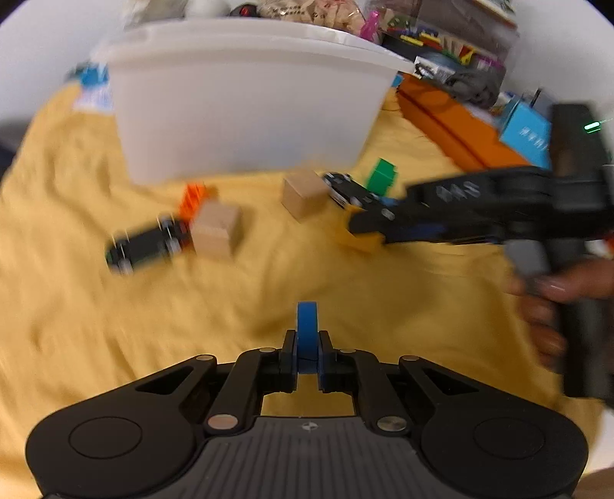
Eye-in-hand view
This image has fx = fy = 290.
> how far away is the point at (465, 166) from the camera in this shot
Answer in m. Round it.
0.36 metres
> Going by depth from the camera, is the point at (463, 267) the nearer one relative to the point at (307, 55)? Yes or no?
no
> The point at (465, 166) and the point at (230, 80): distance in m? Round it.
0.35 metres
